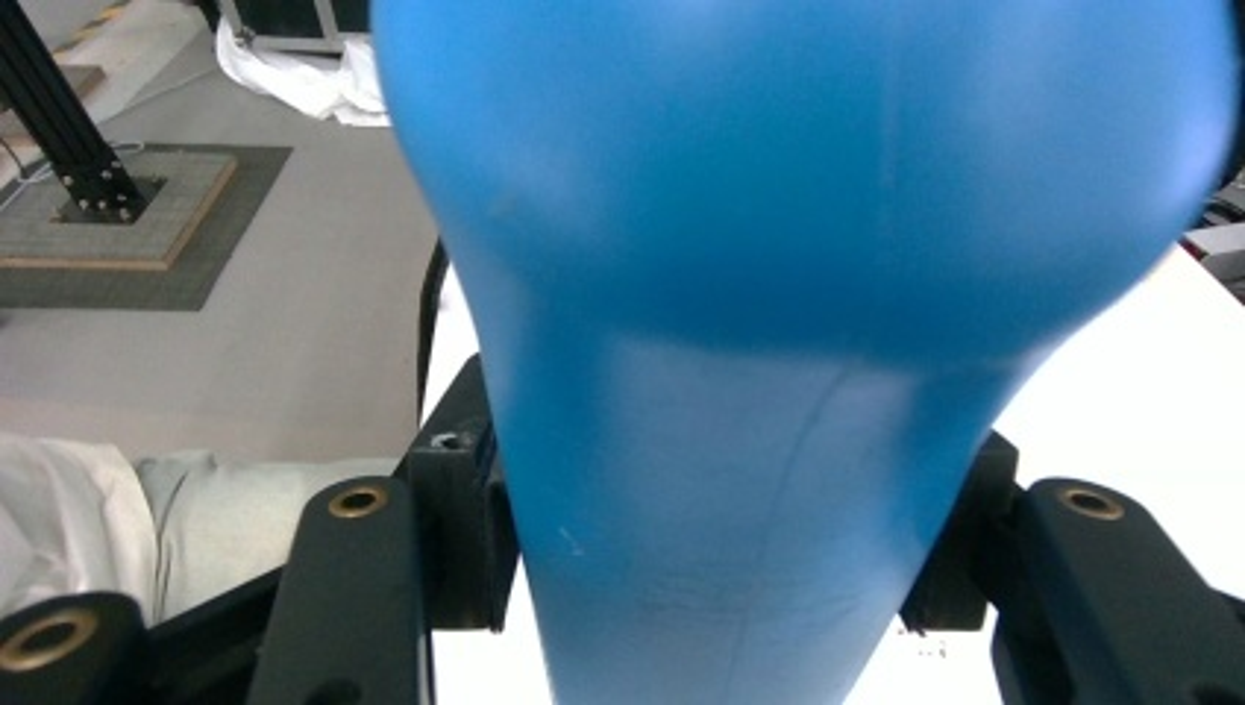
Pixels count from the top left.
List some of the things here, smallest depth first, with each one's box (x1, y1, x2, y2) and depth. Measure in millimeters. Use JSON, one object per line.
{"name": "white cloth", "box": [0, 435, 156, 623], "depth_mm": 377}
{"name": "white cloth", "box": [135, 449, 396, 620], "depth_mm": 425}
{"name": "gray mat", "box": [0, 144, 291, 311], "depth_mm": 1266}
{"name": "gray mat", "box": [0, 150, 238, 270], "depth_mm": 1297}
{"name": "black metal post", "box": [0, 0, 147, 223], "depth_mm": 1312}
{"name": "white cloth", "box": [217, 18, 391, 126], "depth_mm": 1690}

